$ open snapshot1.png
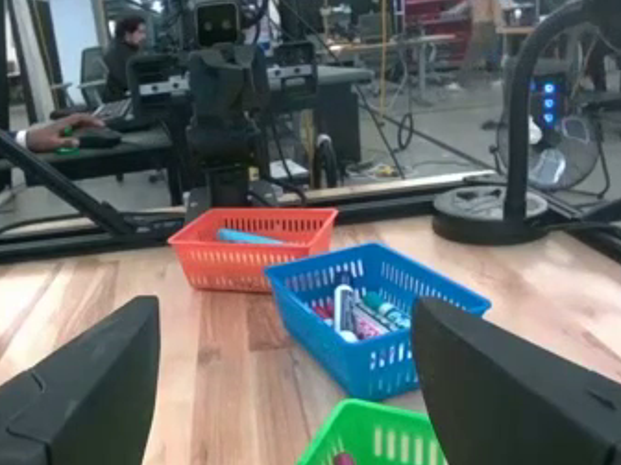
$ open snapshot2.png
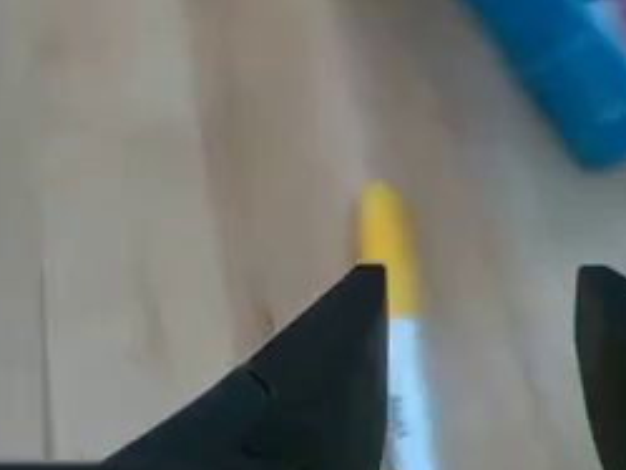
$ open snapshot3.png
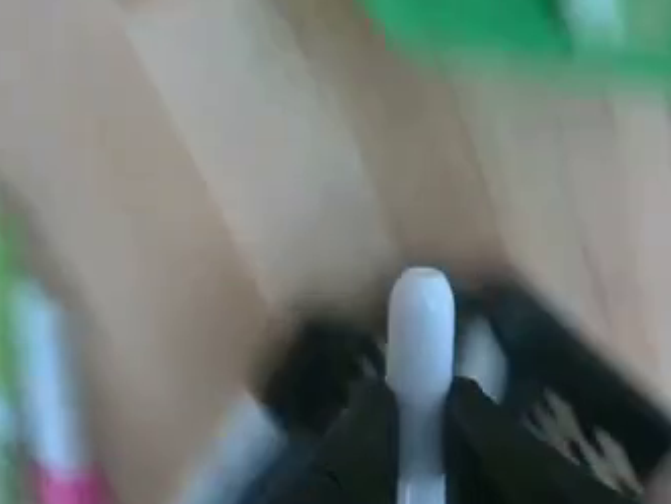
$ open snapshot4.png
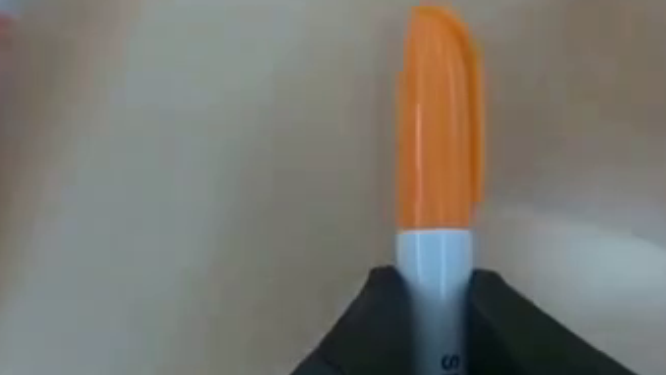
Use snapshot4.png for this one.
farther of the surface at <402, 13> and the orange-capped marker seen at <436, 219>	surface at <402, 13>
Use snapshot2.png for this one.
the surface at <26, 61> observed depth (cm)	24
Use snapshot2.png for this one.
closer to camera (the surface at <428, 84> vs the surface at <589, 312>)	surface at <589, 312>
